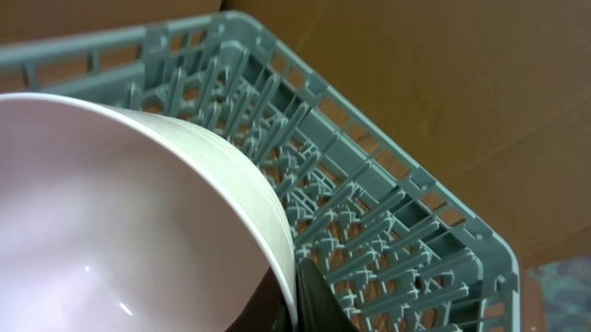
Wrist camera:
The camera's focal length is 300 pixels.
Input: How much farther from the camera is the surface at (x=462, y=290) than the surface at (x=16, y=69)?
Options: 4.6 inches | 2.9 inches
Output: 2.9 inches
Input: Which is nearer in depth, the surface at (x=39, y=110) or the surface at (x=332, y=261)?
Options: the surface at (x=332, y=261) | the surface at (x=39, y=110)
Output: the surface at (x=39, y=110)
